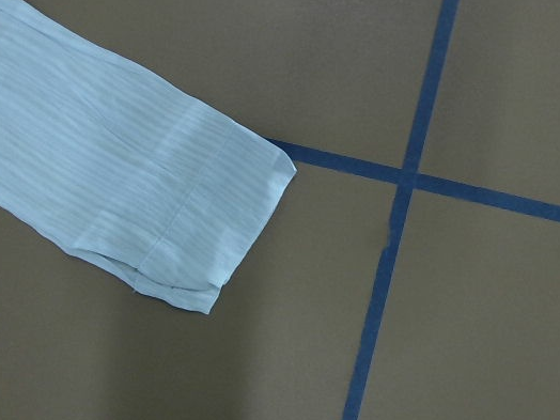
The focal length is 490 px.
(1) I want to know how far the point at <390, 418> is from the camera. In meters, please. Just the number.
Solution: 0.292
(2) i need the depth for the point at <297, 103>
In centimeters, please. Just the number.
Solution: 28.8
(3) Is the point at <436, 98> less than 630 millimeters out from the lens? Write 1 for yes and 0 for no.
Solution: 1
